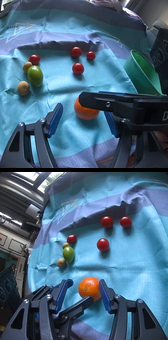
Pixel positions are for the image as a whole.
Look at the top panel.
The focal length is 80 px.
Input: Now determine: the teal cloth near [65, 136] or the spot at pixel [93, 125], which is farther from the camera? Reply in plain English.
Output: Between the teal cloth near [65, 136] and the spot at pixel [93, 125], the more distant from the lens is the spot at pixel [93, 125].
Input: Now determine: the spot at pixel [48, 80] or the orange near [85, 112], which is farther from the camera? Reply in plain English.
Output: Between the spot at pixel [48, 80] and the orange near [85, 112], the more distant from the lens is the spot at pixel [48, 80].
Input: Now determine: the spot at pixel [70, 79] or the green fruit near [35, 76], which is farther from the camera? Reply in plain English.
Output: Between the spot at pixel [70, 79] and the green fruit near [35, 76], the more distant from the lens is the spot at pixel [70, 79].
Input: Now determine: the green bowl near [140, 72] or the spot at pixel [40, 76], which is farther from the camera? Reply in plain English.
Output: Between the green bowl near [140, 72] and the spot at pixel [40, 76], the more distant from the lens is the green bowl near [140, 72].
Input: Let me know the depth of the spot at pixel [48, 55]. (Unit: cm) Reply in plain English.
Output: The spot at pixel [48, 55] sits 18.9 centimetres from the camera.
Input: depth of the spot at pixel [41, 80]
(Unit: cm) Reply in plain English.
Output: Measured from the camera, the spot at pixel [41, 80] is 13.7 centimetres away.
